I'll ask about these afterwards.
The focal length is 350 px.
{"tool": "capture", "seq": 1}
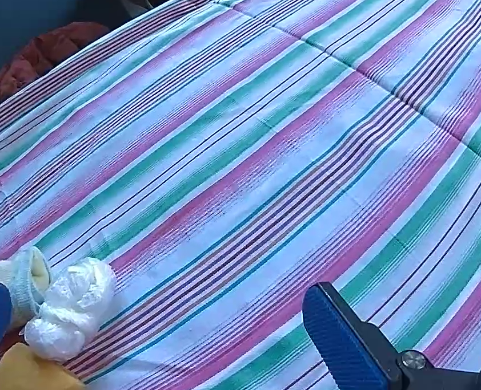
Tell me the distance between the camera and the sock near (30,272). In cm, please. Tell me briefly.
21 centimetres or so.

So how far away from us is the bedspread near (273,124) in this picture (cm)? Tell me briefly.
Estimated at 28 centimetres.

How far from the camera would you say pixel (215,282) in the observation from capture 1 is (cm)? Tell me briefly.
The depth is 22 centimetres.

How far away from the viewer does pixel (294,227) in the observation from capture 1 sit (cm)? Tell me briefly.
I'd say 23 centimetres.

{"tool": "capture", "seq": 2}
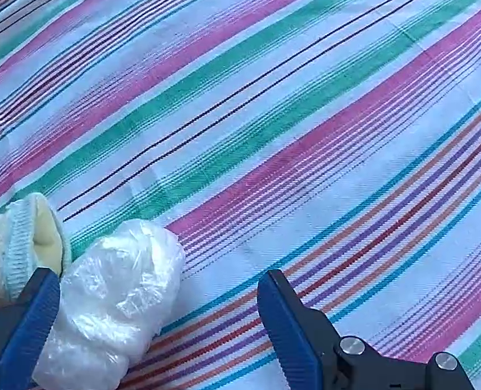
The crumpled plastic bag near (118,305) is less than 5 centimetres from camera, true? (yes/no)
No

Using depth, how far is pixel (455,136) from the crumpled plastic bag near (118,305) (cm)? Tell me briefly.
Around 16 centimetres, point to point.

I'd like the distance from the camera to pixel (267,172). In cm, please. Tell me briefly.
About 15 centimetres from the camera.

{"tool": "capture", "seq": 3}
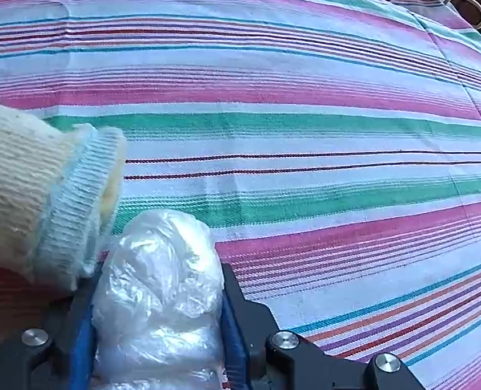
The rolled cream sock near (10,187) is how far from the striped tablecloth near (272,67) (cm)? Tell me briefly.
I get 16 centimetres.

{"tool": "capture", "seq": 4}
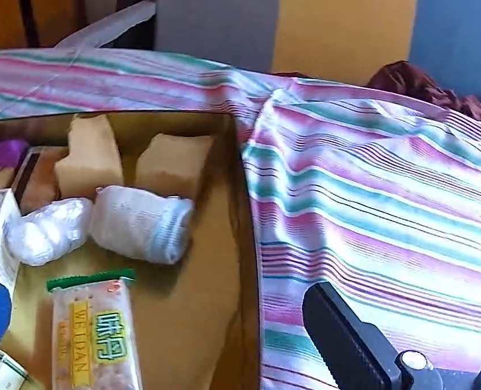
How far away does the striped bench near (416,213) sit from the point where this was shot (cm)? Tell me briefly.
It's roughly 34 centimetres from the lens.

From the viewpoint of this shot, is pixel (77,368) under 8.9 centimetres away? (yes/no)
No

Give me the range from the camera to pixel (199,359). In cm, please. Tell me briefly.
Maybe 21 centimetres.

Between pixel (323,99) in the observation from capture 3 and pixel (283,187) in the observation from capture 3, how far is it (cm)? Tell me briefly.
About 7 centimetres, straight-line.

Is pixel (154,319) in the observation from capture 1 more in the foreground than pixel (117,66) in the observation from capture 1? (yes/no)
Yes

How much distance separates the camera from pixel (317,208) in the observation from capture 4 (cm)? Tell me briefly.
Estimated at 31 centimetres.

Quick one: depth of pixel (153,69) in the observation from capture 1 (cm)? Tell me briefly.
Its depth is about 35 centimetres.

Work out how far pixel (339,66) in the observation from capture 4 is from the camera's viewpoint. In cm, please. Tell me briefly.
91 centimetres, roughly.

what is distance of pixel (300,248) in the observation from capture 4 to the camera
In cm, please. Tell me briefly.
About 28 centimetres.

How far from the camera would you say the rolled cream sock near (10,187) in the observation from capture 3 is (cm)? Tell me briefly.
Maybe 8 centimetres.

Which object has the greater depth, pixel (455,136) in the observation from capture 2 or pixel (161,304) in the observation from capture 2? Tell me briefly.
Pixel (455,136) in the observation from capture 2, it's more distant.

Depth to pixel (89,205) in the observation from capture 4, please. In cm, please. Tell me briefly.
The depth is 25 centimetres.

